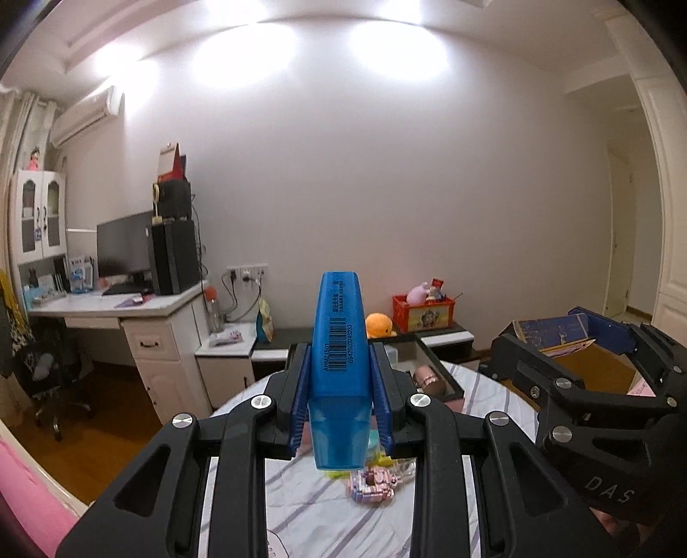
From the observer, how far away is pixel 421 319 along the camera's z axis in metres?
1.406

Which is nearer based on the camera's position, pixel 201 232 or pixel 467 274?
pixel 201 232

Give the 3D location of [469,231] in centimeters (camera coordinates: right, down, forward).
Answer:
(86.7, -33.7, 155.6)

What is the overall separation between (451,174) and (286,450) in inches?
68.94

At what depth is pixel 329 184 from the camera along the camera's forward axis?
1.424m

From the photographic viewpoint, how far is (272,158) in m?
1.361

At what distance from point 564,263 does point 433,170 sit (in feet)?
5.019

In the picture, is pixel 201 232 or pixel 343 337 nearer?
pixel 343 337

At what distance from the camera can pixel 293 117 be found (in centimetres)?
131.9

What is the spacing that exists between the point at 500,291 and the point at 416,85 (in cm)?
155.3

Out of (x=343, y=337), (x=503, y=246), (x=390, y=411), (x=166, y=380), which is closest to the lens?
(x=390, y=411)

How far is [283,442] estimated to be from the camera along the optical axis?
63 mm

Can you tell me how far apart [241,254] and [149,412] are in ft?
3.898

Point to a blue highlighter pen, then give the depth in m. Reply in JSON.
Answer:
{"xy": [339, 369], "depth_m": 0.100}

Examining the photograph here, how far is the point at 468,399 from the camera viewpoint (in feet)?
1.294

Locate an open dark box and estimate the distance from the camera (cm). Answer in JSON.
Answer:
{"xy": [434, 374], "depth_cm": 42.5}

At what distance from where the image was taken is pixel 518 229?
1.589 meters

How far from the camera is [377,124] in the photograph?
1370 mm

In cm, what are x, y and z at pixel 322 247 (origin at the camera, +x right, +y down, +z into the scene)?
(-8.0, -19.7, 149.5)
